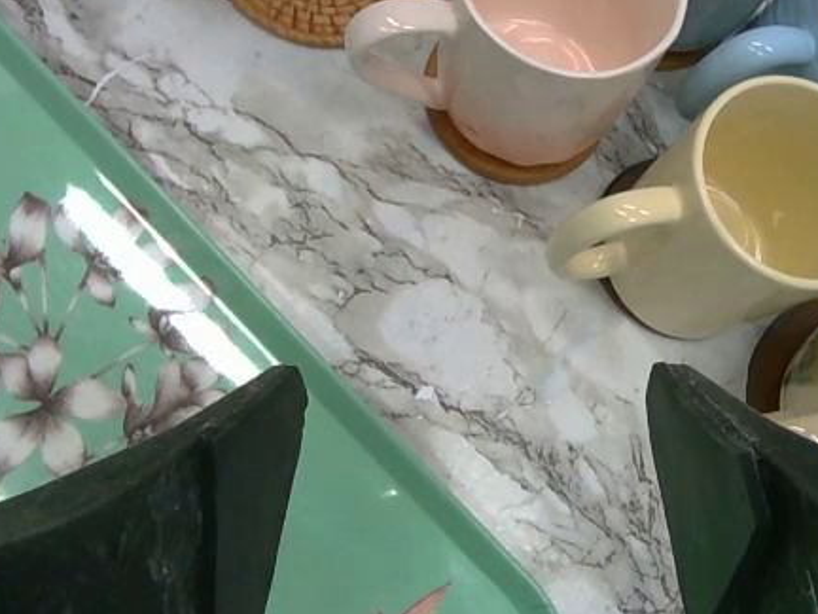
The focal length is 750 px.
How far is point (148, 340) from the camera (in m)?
0.295
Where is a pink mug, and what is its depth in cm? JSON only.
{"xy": [567, 6], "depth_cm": 32.5}
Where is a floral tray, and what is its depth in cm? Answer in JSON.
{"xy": [74, 319], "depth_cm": 29.1}
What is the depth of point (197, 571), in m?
0.096
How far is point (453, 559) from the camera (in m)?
0.299
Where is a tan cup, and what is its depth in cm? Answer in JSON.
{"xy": [767, 207], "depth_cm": 33.1}
